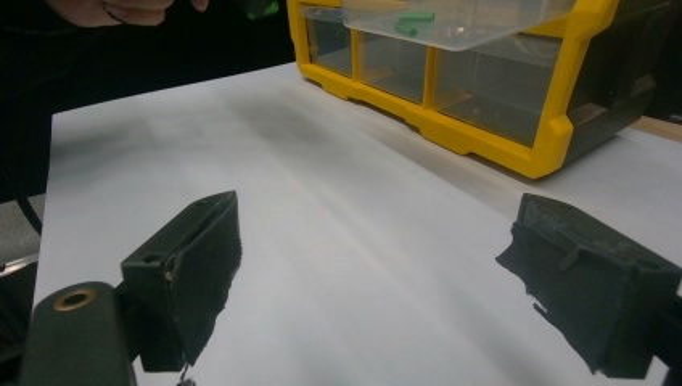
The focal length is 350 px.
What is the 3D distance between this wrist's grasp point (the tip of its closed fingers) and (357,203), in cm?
16.0

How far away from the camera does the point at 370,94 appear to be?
16.06 inches

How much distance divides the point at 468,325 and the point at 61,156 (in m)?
0.44

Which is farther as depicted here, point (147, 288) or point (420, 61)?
point (420, 61)

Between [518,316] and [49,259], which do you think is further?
[49,259]

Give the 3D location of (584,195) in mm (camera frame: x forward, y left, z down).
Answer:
(261, -183, 2)

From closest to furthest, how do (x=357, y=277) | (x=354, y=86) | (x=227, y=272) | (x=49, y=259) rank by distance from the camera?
(x=227, y=272)
(x=357, y=277)
(x=49, y=259)
(x=354, y=86)

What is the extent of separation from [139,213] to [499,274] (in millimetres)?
271

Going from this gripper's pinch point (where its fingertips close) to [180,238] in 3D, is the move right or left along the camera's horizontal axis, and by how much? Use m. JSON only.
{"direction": "left", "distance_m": 0.042}

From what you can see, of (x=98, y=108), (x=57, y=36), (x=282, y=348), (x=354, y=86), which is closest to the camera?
(x=282, y=348)

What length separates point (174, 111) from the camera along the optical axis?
468mm

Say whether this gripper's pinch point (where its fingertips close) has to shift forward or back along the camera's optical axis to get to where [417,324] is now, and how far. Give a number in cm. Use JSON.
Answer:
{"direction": "forward", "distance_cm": 7.1}

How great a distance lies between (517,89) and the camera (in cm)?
26.4

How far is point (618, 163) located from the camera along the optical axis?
29.2cm

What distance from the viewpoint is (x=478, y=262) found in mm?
214

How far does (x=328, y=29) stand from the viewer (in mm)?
447

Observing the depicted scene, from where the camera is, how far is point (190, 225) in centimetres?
7.8

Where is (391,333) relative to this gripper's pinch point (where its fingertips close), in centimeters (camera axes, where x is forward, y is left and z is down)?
(6.8, -1.8, 6.6)

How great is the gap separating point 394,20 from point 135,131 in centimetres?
35.6

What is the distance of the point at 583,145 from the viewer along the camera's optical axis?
26.8 centimetres

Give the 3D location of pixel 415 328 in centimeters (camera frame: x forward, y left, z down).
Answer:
(18.1, -3.9, 7.1)

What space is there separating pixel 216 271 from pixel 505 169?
274 millimetres

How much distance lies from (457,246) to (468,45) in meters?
0.12

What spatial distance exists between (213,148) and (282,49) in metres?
0.55

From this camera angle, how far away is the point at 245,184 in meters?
0.31

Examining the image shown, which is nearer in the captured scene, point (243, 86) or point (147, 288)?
point (147, 288)

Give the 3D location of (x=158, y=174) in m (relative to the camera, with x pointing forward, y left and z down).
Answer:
(0.334, 0.174, -0.017)
